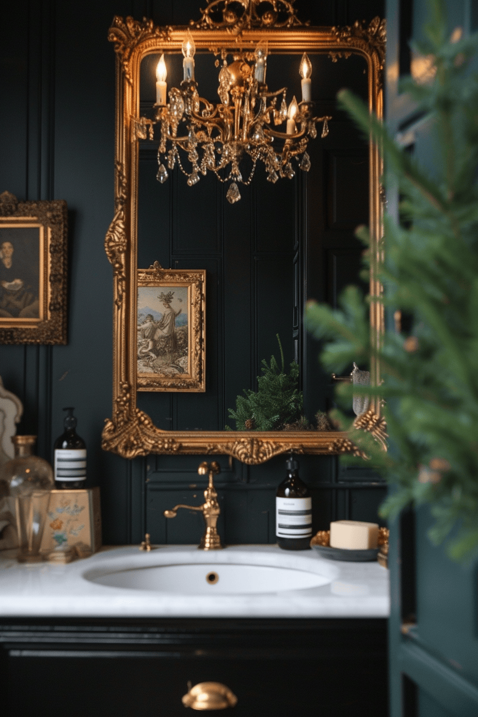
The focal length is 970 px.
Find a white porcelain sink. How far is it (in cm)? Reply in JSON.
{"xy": [215, 573], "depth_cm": 186.2}
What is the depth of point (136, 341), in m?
1.961
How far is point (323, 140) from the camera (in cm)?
196.9
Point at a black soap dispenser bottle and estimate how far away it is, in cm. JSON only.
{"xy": [293, 510], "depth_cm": 187.5}
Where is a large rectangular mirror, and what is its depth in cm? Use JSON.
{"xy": [239, 237], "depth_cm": 195.8}
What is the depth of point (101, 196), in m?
1.995
